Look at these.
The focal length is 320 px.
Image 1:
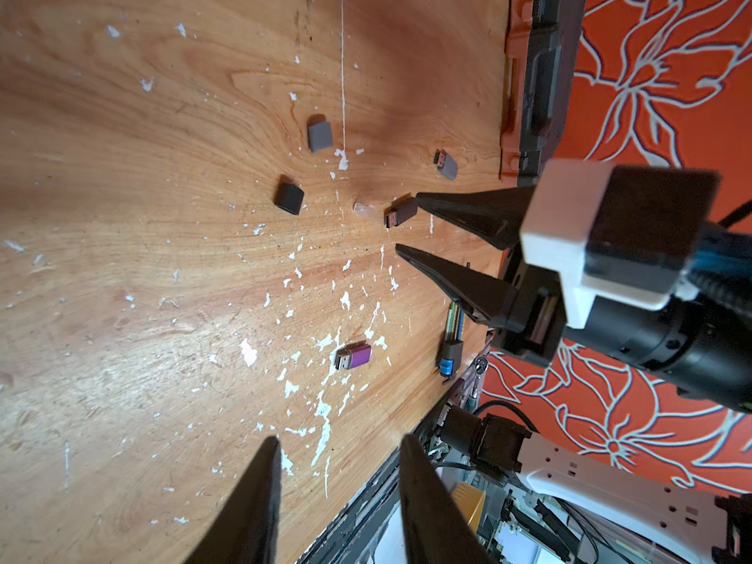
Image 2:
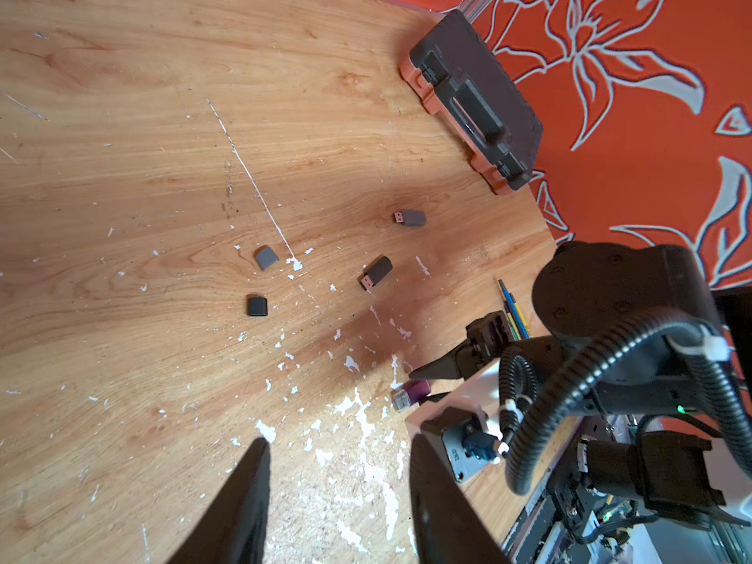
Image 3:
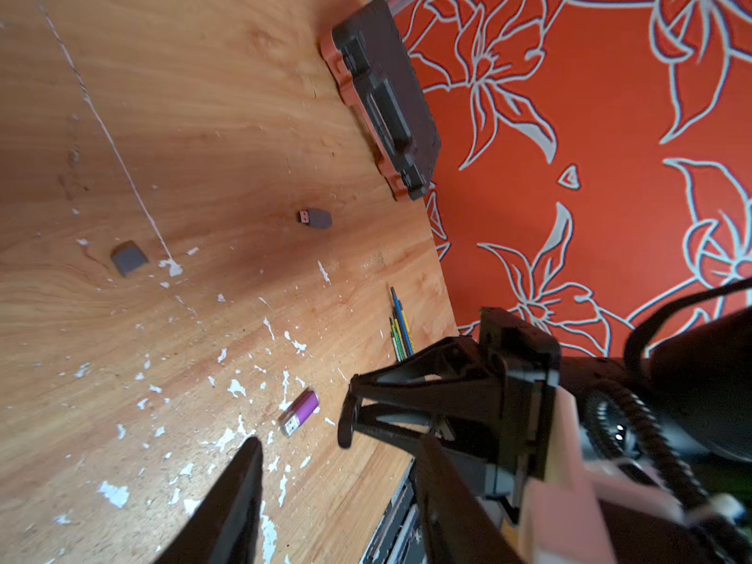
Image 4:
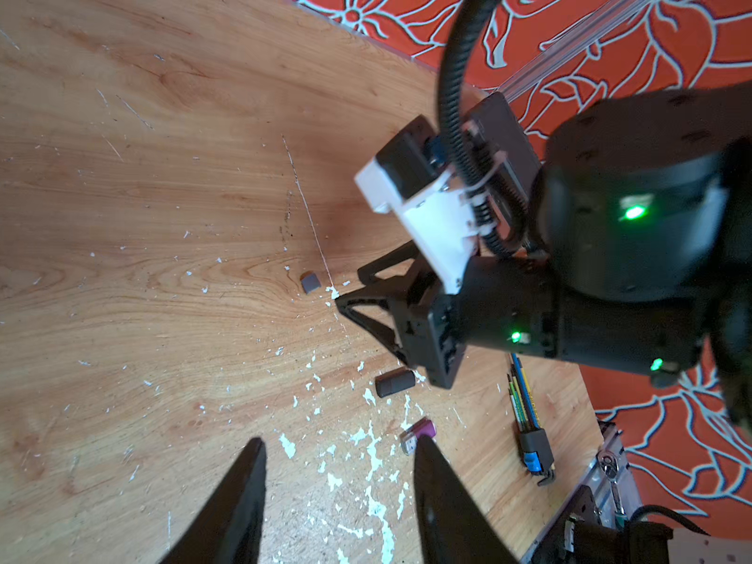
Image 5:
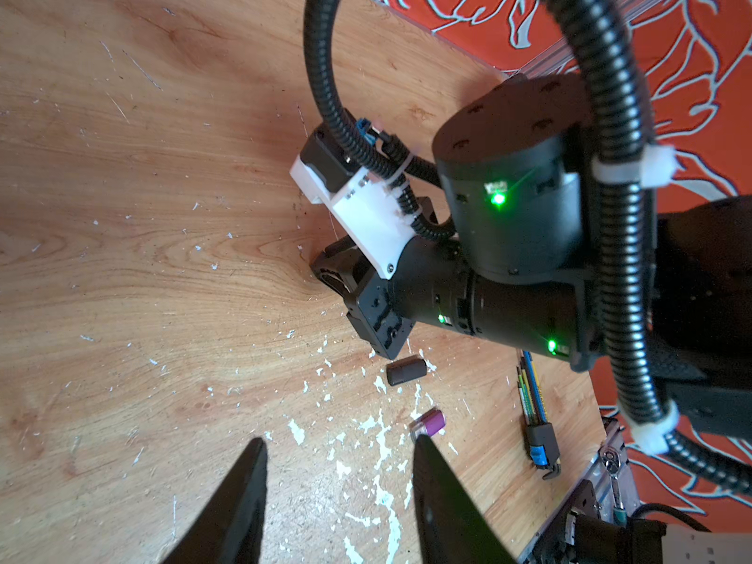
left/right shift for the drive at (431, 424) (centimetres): 9.7 right
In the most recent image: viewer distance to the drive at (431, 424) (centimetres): 33.7
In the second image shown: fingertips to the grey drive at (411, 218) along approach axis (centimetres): 33.2
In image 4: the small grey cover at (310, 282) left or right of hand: left
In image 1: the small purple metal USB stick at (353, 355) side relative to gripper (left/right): right
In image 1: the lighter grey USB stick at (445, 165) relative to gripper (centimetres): 11.6 right / 3.0 up / 29.7 forward
